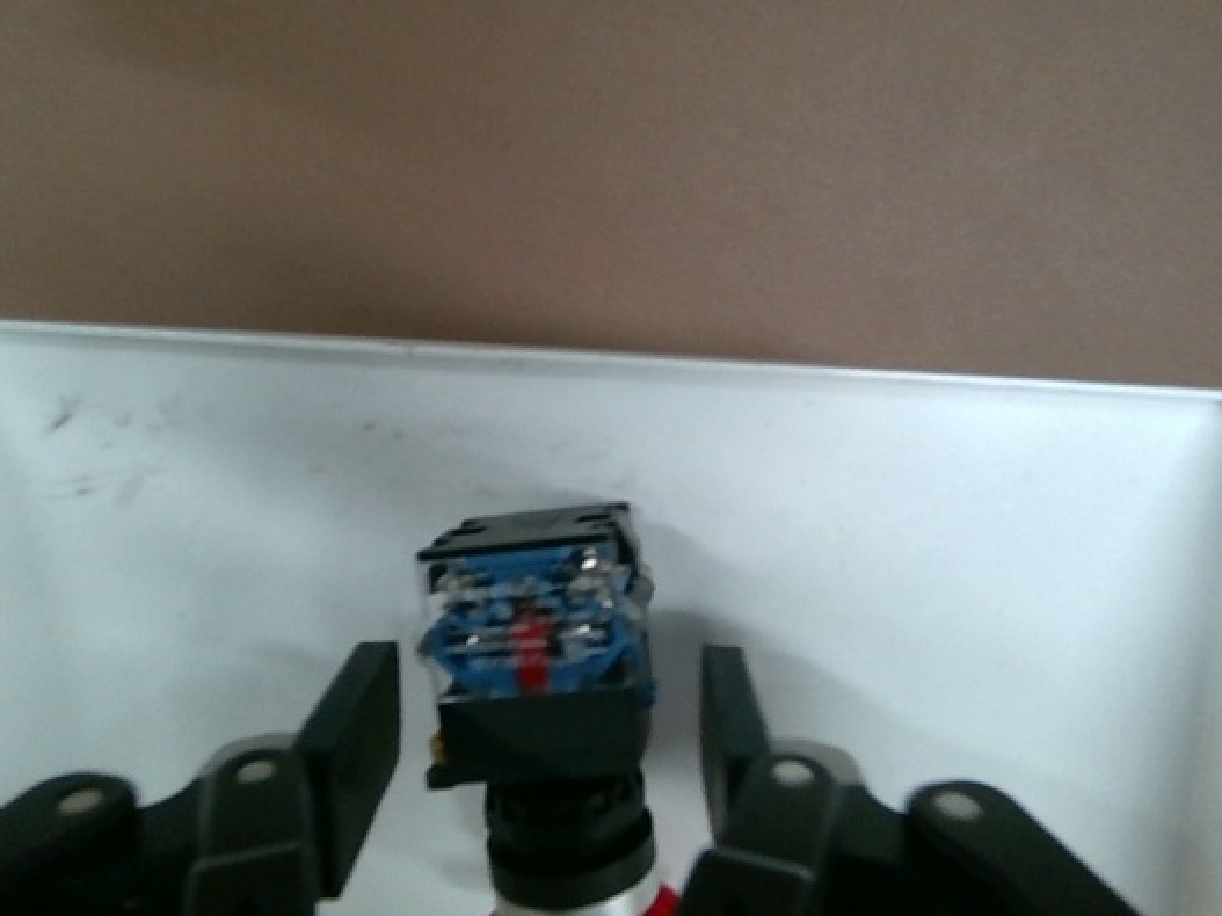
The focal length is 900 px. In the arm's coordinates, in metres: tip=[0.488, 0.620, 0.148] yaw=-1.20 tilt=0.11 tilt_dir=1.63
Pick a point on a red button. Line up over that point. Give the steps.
Red button: pixel (534, 694)
Where the gripper would land: (554, 689)
Error right in the image: about -0.002 m
Error up in the image: about 0.003 m
Image right, in the arm's axes = (cos(yaw), sin(yaw)) = (cos(-1.20), sin(-1.20)) = (0.362, -0.932)
Image up, in the arm's axes = (-sin(yaw), cos(yaw)) = (0.932, 0.362)
Move = error right * image right + error up * image up = -0.002 * (0.362, -0.932) + 0.003 * (0.932, 0.362) = (0.002, 0.003) m
Goal = tip + move = (0.488, 0.620) + (0.002, 0.003) = (0.490, 0.623) m
Length of the move = sqrt(0.002^2 + 0.003^2) = 0.004 m
Lined up before moving (within 0.02 m)? 0.004 < 0.02, so yes
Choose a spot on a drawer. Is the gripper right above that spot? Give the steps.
Drawer: pixel (212, 476)
Where the gripper would land: (554, 689)
Error right in the image: about -0.092 m
Error up in the image: about 0.028 m
Image right, in the arm's axes = (cos(yaw), sin(yaw)) = (cos(-1.20), sin(-1.20)) = (0.362, -0.932)
Image up, in the arm's axes = (-sin(yaw), cos(yaw)) = (0.932, 0.362)
Move = error right * image right + error up * image up = -0.092 * (0.362, -0.932) + 0.028 * (0.932, 0.362) = (-0.007, 0.096) m
Goal = tip + move = (0.488, 0.620) + (-0.007, 0.096) = (0.481, 0.716) m
Length of the move = sqrt((-0.007)^2 + 0.096^2) = 0.096 m
Lined up (within 0.02 m)? 0.096 >= 0.02, so no
